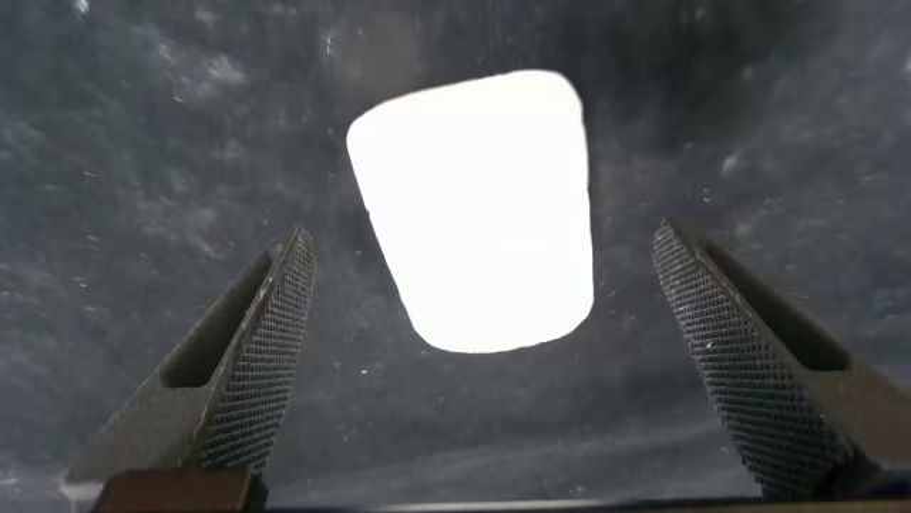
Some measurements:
the white soap-like block width, estimated (centimetres) = 6
sensor-to-white soap-like block distance (centimetres) = 12
